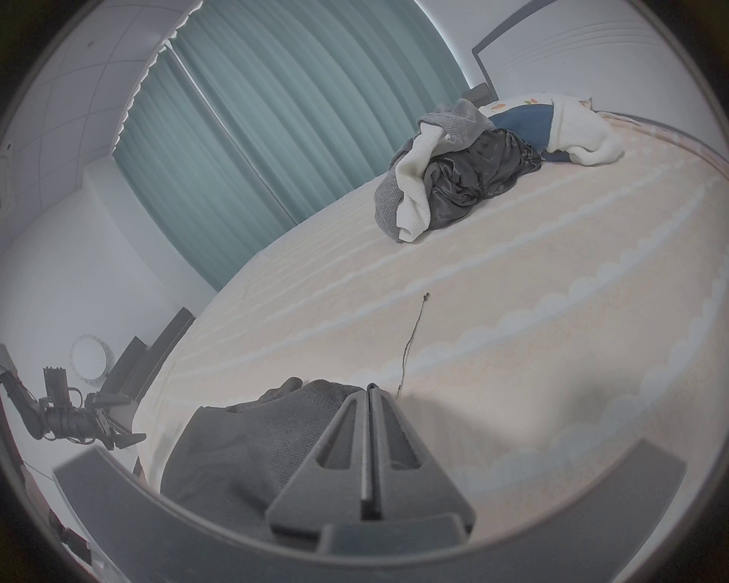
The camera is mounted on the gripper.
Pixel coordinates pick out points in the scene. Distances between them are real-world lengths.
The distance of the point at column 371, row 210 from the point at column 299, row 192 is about 127 centimetres.
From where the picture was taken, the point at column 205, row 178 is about 134 centimetres away.
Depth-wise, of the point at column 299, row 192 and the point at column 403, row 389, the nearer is the point at column 403, row 389.
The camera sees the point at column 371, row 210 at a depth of 48 centimetres.
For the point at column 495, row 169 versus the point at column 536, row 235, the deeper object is the point at column 495, row 169.
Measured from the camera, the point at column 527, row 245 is 14 centimetres away.
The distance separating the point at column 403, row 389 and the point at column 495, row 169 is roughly 30 centimetres.
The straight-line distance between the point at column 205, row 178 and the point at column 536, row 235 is 225 centimetres.
